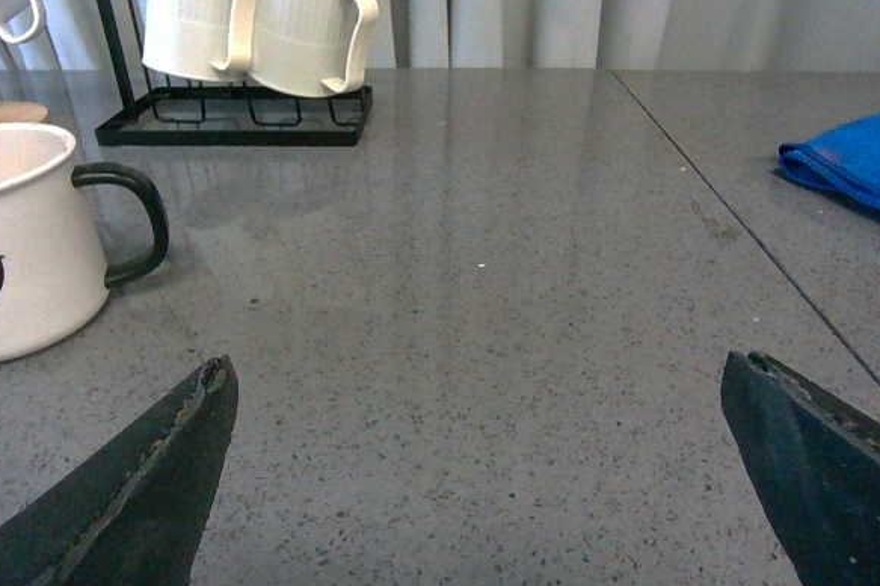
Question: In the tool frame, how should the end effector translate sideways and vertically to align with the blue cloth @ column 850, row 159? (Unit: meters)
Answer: 0.286 meters right, 0.087 meters down

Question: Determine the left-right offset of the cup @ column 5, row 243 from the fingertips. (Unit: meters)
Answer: 0.176 meters left

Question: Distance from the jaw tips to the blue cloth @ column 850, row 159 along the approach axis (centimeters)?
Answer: 29.8 centimeters

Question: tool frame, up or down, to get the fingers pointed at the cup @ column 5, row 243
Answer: down

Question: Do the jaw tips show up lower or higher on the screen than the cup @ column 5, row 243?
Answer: lower

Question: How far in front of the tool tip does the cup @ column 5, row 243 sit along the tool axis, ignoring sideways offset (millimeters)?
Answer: 134 millimeters

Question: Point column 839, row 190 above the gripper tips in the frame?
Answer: yes

